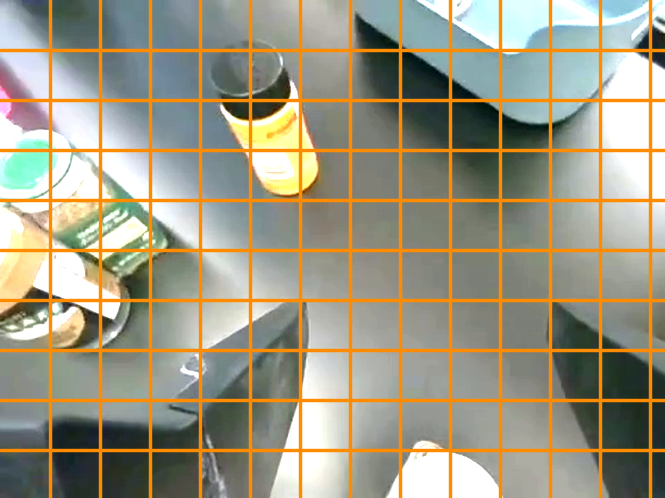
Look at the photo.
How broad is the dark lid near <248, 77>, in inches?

1.5 inches

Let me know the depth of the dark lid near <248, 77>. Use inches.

10.2 inches

